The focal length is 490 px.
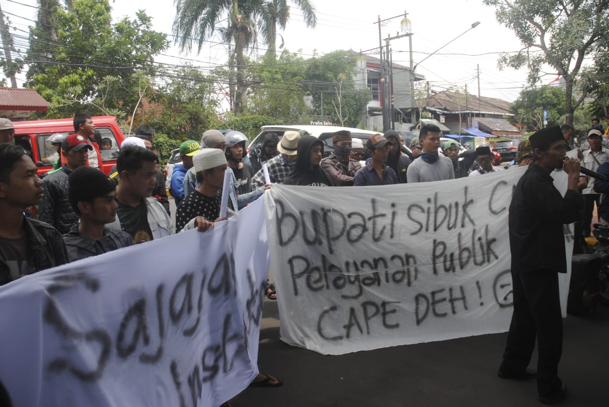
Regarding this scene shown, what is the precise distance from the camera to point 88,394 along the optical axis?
1860mm

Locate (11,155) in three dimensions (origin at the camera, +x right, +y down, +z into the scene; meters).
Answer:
(-1.28, -0.21, 2.17)

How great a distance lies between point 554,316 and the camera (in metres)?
3.21

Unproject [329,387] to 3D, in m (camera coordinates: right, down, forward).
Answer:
(0.18, 1.30, 3.48)

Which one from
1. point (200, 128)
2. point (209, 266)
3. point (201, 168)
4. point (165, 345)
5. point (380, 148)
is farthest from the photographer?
point (200, 128)

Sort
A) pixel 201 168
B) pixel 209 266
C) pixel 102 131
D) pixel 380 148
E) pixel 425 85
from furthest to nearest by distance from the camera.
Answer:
pixel 425 85
pixel 102 131
pixel 380 148
pixel 201 168
pixel 209 266

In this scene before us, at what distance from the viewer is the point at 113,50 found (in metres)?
21.3

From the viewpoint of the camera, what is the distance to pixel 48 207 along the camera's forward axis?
378cm

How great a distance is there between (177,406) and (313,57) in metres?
37.8

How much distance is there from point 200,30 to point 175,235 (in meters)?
26.8

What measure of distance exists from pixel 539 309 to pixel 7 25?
29.3 metres

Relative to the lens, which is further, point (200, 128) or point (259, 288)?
point (200, 128)

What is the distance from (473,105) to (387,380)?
51824 mm

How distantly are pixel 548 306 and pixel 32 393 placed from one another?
2.95 metres

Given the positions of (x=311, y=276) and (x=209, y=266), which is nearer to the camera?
(x=209, y=266)

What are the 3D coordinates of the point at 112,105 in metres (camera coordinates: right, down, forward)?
(-8.56, -4.39, 22.06)

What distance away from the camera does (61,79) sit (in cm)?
2000

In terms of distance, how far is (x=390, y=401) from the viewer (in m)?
3.28

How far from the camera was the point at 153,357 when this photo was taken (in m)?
2.27

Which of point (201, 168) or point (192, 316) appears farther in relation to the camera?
point (201, 168)

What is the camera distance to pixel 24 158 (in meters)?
2.21

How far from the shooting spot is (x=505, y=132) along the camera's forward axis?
46.2 meters

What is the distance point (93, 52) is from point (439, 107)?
32.3m
